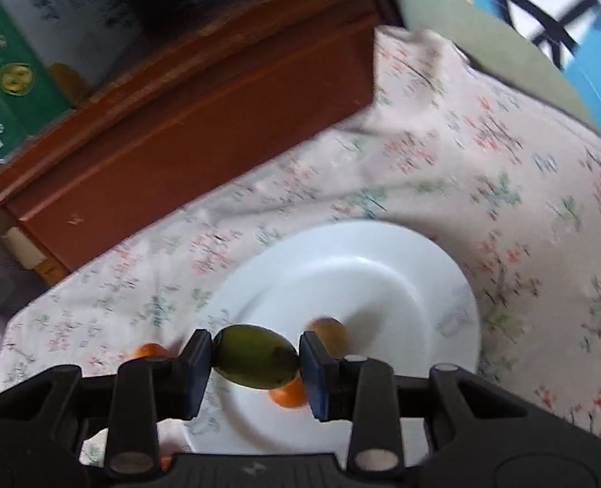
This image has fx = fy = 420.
Q1. Tell me which of the point at (2, 263) and the green oval fruit at (256, 358) sits nearer to the lens.
A1. the green oval fruit at (256, 358)

Q2. Seen from the camera, which is farther off, the point at (18, 100) or the point at (138, 1)?
A2. the point at (138, 1)

Q3. Let me know the depth of the point at (359, 482). Round it.
A3. 5 centimetres

Q4. how far between the point at (479, 247) and the green oval fruit at (256, 358)
Round it.
A4. 20 centimetres

Q5. What distance is the point at (273, 83) from the camera at? Round it.
A5. 36 centimetres

